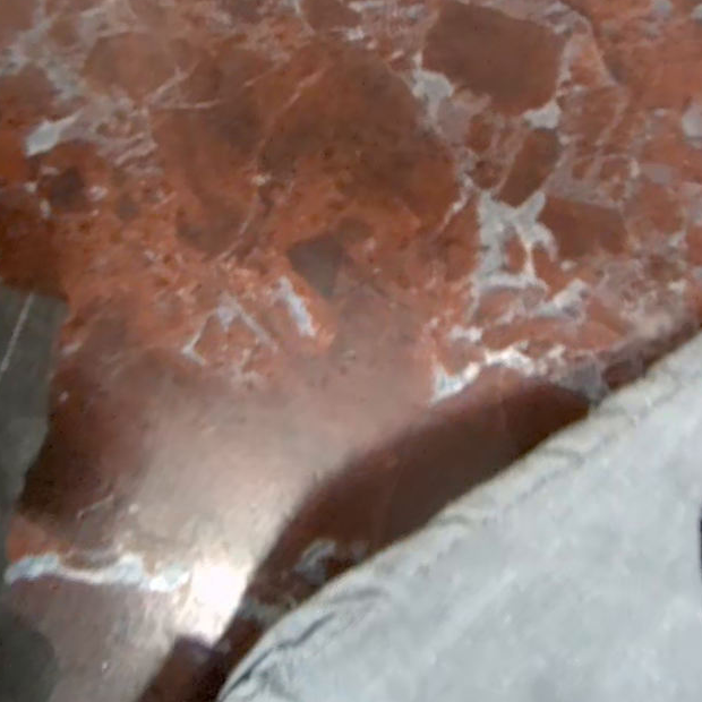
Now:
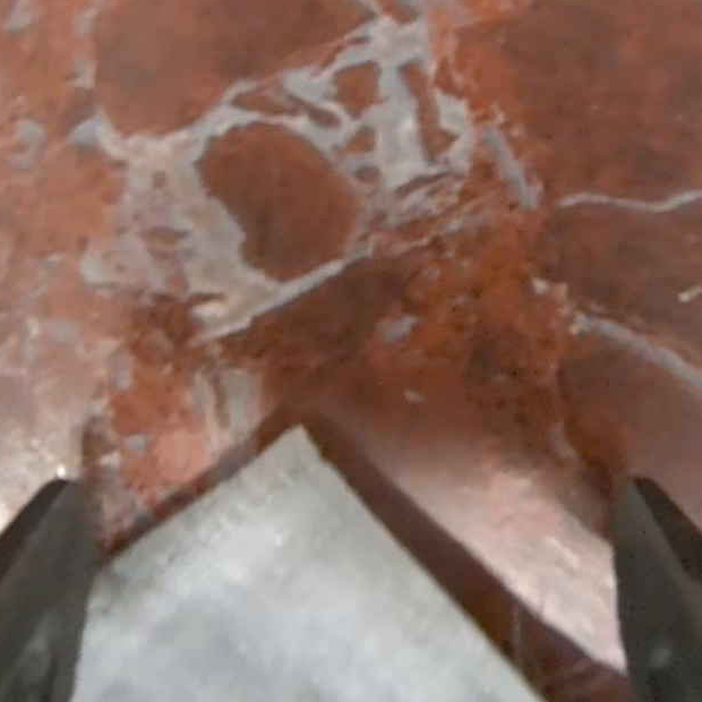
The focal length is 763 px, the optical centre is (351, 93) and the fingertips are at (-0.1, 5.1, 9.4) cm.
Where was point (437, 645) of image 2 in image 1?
out of view
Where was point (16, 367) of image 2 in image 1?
[614, 201]
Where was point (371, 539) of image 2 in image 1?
out of view
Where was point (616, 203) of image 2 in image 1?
out of view
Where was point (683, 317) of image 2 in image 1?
out of view
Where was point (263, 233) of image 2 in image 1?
out of view
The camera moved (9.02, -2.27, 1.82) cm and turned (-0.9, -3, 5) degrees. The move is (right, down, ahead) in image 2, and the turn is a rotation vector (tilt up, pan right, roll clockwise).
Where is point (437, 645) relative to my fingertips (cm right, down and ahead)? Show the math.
Match in image 1: out of view, so can't triangulate
Depth ≈ 10.0 cm
Right of the camera ≈ 1.1 cm
Down from the camera ≈ 6.8 cm
From the fingertips = (right, down, depth) − fingertips = (1.1, 6.8, 10.0) − (-0.1, 5.1, 9.4) = (1.2, 1.7, 0.6) cm
Is that point where the fingertips would close? maybe
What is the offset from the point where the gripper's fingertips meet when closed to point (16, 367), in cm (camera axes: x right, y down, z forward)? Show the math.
Match in image 1: (614, 201)
Lens distortion: small
With the camera's turn undone = (614, 201) rotated by (0.9, 3, -5) degrees = (667, 165)
Parallax in x = 667 − 16 = 651 px
Pixels from centre = 667 − 351 = 316 px
Depth = (focal length × move right − pixels from centre × move ahead) / parallax = (763 × 9.02 − 316 × 1.82) / 651 = (6882.26 − 575.12) / 651 = 6307.14 / 651 = 9.7 cm
Right of the camera ≈ -4.3 cm
Down from the camera ≈ 3.3 cm
From the fingertips = (right, down, depth) − fingertips = (-4.3, 3.3, 9.7) − (-0.1, 5.1, 9.4) = (-4.2, -1.8, 0.3) cm
Is that point where the fingertips would close? maybe
